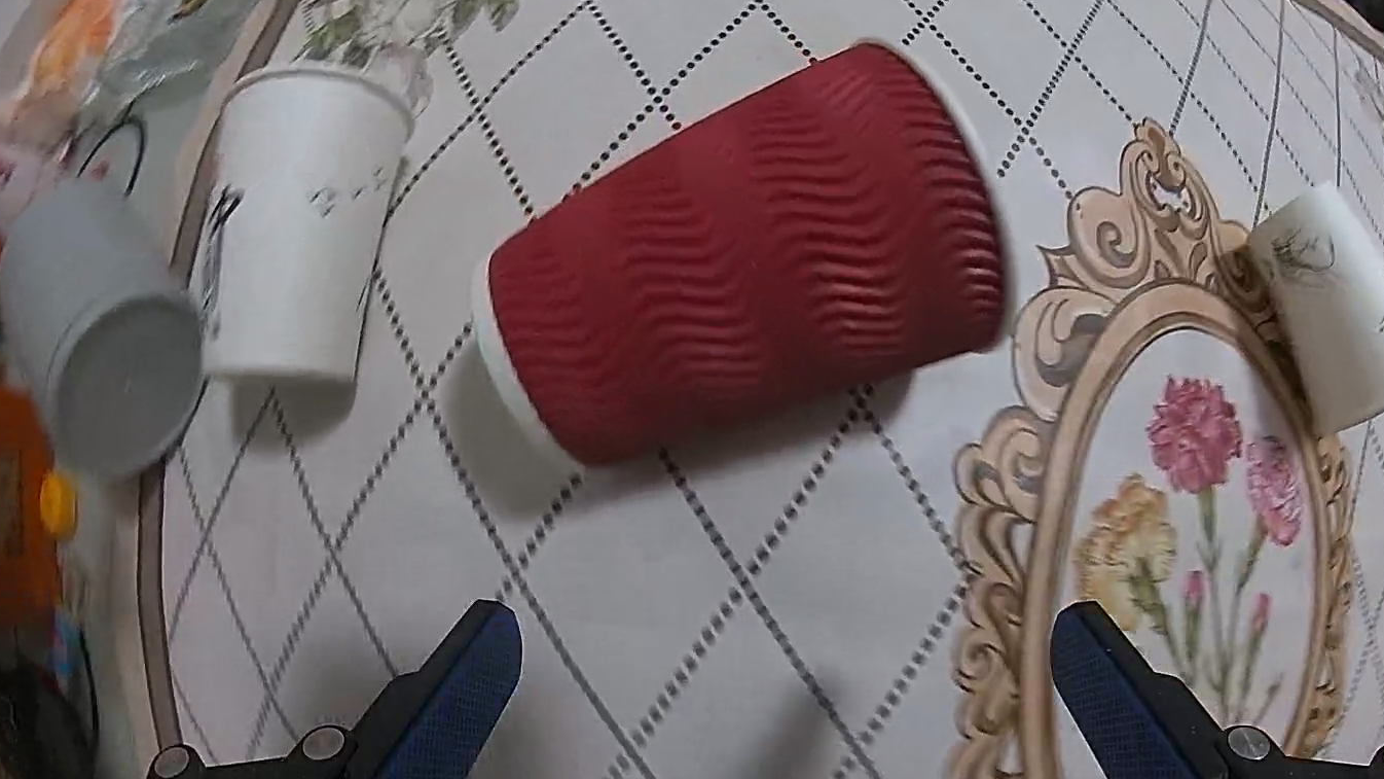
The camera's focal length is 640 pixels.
If you faced the camera, which of your ears, left or right, would be farther from the white paper cup at <298, 231>?
left
For a narrow frame that holds only half the photo, right or left, which half should go in so the white paper cup at <298, 231> is excluded?
right
